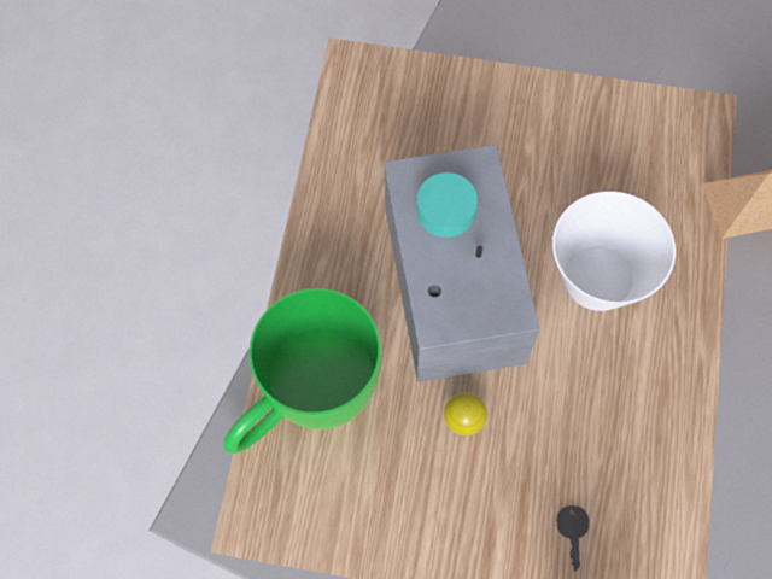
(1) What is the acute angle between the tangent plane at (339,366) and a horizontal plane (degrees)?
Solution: About 0°
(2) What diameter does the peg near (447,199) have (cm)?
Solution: About 4.0 cm
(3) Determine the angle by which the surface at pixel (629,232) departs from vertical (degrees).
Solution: About 16°
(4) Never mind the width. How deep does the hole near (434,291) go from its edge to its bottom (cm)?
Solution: About 1.4 cm
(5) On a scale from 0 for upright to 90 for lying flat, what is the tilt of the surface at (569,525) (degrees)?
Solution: About 90°
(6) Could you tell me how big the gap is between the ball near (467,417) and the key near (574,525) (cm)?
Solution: About 7.6 cm
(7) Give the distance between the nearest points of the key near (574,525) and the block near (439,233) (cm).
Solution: About 10.4 cm
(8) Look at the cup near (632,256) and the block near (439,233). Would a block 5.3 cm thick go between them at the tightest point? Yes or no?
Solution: No
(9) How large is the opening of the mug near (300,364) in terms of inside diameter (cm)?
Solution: About 8.3 cm
